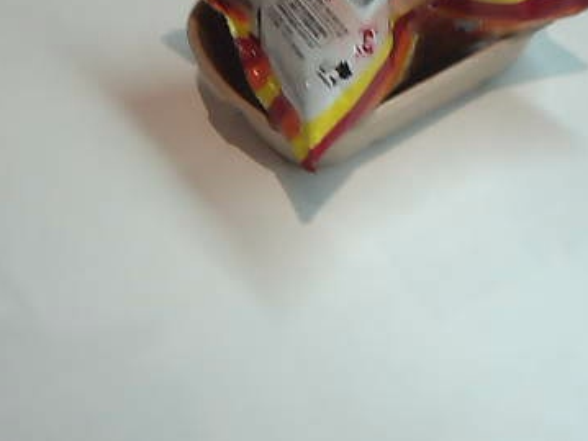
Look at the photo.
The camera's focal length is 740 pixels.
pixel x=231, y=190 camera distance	35.4 cm
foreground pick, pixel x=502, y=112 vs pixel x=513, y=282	pixel x=513, y=282
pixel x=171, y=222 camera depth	34.7 cm
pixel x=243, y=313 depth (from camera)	31.9 cm
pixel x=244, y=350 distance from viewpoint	31.0 cm
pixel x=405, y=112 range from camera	33.1 cm
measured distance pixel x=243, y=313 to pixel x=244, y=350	1.6 cm
